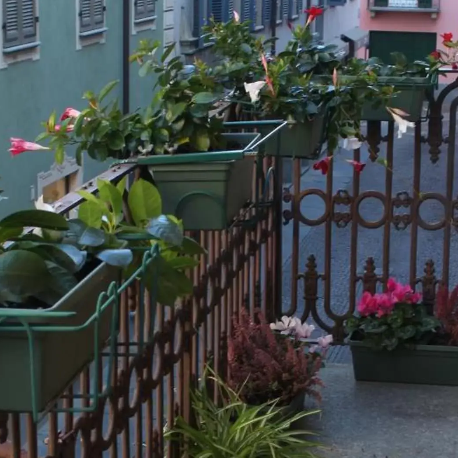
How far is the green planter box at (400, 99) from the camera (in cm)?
721.1
